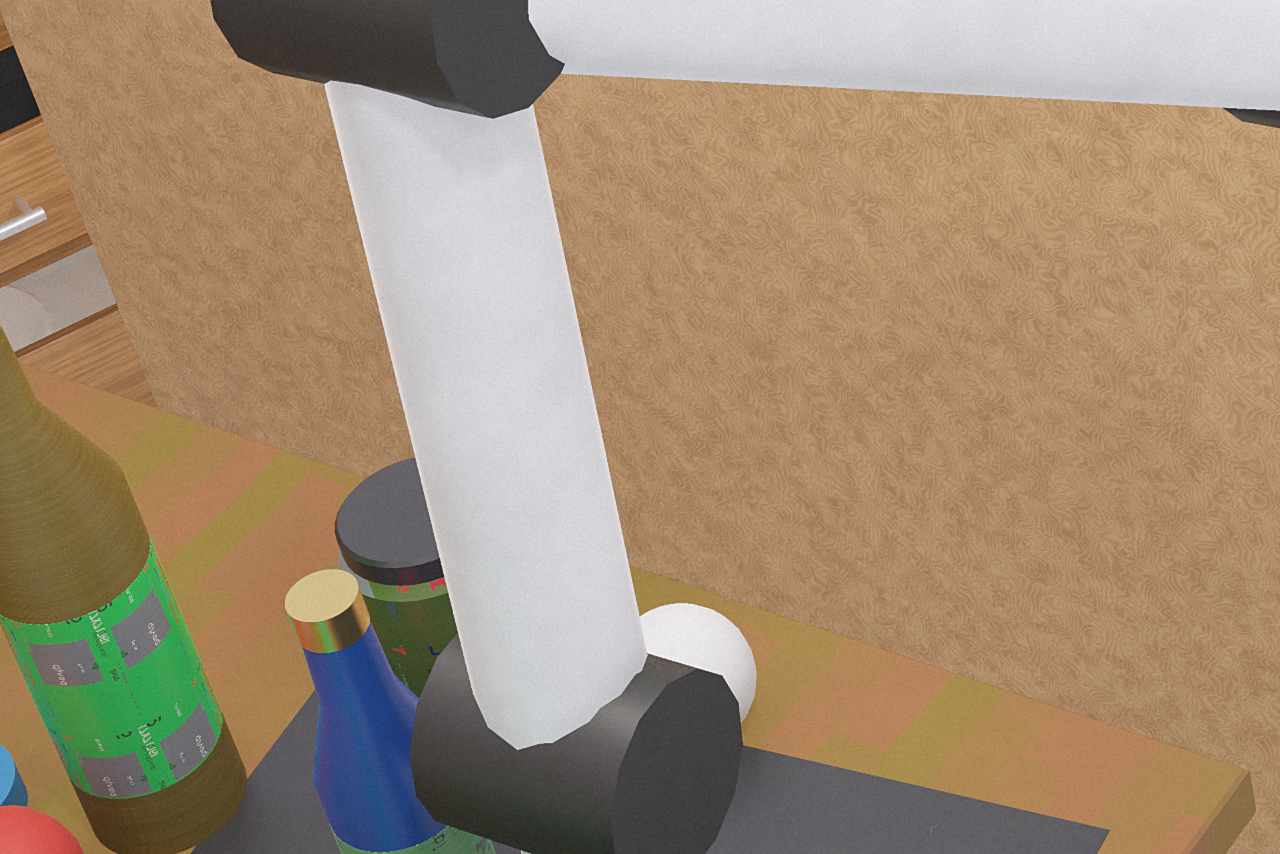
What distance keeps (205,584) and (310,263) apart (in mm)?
625

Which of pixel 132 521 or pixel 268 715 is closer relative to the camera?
pixel 132 521

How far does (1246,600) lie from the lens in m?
2.09

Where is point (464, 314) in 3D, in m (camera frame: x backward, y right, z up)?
(-1.286, -0.061, 0.039)

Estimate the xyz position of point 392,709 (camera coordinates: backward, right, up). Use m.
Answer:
(-1.487, -0.099, -0.113)

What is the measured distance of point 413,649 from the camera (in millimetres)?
1710

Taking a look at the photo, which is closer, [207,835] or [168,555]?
[207,835]

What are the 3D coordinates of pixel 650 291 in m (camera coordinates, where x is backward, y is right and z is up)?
(-2.238, 0.006, 0.082)

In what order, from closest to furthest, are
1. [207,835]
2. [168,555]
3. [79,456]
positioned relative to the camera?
[79,456], [207,835], [168,555]

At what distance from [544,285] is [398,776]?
0.28 metres

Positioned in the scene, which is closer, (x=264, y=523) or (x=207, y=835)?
(x=207, y=835)

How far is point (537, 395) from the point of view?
131.2 cm

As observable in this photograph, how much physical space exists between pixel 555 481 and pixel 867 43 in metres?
0.20

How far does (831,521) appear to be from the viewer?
2.28 metres

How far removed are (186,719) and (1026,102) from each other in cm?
56.6

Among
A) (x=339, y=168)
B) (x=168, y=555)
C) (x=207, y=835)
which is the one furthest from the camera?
(x=339, y=168)

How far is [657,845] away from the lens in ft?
4.63

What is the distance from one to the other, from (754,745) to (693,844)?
0.24 metres

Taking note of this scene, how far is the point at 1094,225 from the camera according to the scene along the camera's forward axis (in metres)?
1.96

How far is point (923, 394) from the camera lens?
214.3cm

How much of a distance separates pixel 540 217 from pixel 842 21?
4.89 inches

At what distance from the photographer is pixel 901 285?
2.09 m

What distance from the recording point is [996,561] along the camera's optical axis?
2204 millimetres
